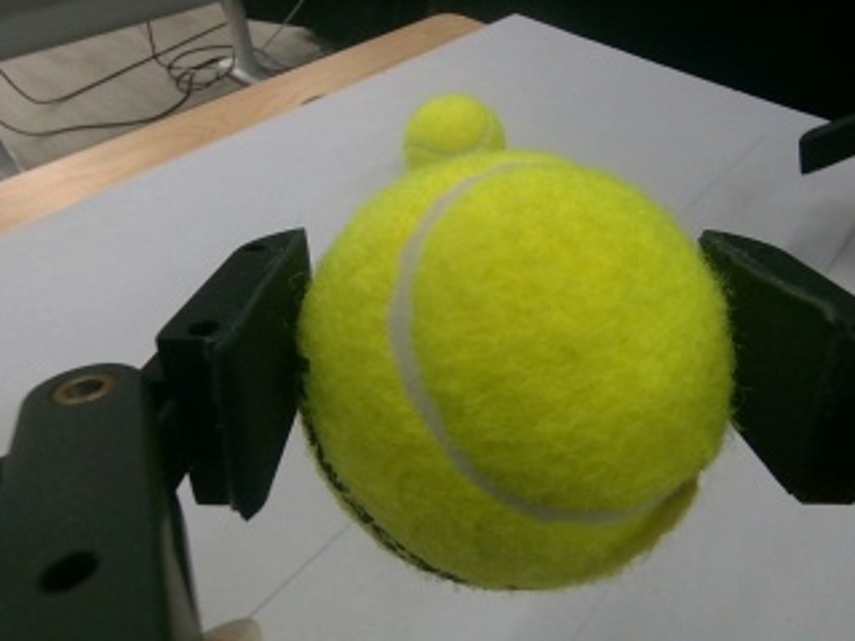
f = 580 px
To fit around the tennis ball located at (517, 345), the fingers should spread 2.5 inches.
